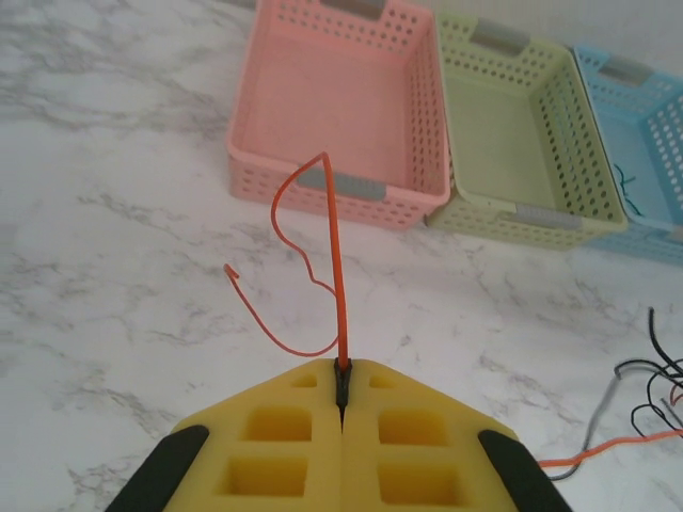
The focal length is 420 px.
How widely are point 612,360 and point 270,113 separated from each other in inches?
18.80

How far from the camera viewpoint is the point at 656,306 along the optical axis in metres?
0.518

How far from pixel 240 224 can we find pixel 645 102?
0.657 metres

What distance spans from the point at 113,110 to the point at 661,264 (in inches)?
27.49

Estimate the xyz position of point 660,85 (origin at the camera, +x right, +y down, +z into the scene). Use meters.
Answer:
(0.483, -0.255, 0.621)

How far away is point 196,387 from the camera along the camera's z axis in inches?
13.34

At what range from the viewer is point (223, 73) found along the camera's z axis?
0.491 meters

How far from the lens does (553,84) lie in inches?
22.88

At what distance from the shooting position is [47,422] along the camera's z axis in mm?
302

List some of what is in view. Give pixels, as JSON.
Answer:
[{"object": "red-orange cable", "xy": [335, 271]}]

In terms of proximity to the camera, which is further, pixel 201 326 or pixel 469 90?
pixel 469 90

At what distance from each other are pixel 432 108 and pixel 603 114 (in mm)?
381

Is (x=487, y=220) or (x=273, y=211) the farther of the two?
(x=487, y=220)

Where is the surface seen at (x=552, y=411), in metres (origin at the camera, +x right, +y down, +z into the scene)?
(0.215, 0.158, 0.417)

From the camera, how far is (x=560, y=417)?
1.366 ft

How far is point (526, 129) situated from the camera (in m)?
0.591

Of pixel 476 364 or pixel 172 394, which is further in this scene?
pixel 476 364

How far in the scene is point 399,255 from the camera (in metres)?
0.447
